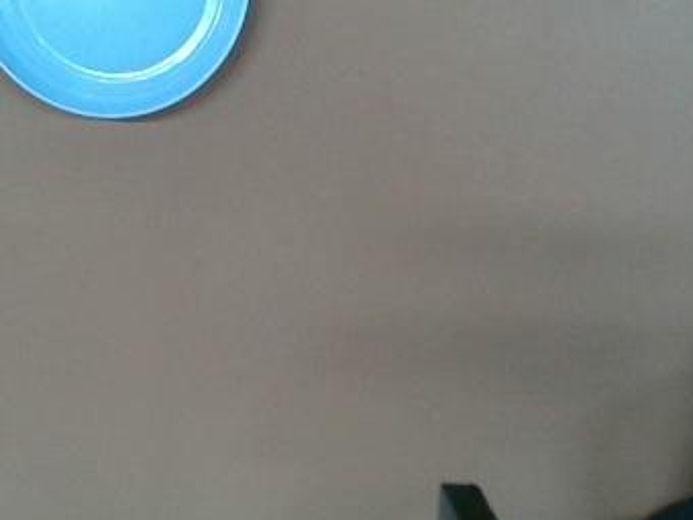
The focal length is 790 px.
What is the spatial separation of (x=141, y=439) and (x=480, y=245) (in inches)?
12.29

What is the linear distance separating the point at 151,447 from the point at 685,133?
0.483m

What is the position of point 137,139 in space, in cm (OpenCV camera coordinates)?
(-15.6, -9.0, 57.1)

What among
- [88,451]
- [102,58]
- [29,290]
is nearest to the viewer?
[102,58]

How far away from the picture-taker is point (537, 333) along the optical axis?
2.125 ft

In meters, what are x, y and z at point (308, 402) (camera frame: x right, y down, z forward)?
(-0.032, 0.114, 0.644)

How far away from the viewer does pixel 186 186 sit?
1.917 feet

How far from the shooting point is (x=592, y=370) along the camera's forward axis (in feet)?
2.171

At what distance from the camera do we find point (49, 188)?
1.881 ft

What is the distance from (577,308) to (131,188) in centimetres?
36.0

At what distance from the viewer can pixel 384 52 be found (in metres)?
0.573

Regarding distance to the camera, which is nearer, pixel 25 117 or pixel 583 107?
pixel 25 117

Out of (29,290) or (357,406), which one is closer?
(29,290)

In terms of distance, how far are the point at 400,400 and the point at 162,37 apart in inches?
13.36

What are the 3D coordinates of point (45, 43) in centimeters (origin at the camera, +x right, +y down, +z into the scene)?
(-21.6, -15.5, 54.0)

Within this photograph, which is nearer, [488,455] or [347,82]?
[347,82]

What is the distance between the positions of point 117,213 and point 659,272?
42.3cm

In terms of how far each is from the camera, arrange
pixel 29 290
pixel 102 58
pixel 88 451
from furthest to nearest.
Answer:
pixel 88 451
pixel 29 290
pixel 102 58

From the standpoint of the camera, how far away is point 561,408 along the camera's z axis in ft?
2.195

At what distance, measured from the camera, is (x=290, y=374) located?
0.635m

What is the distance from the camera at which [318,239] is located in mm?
607

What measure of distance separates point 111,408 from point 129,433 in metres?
0.026

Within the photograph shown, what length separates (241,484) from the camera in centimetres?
65.8
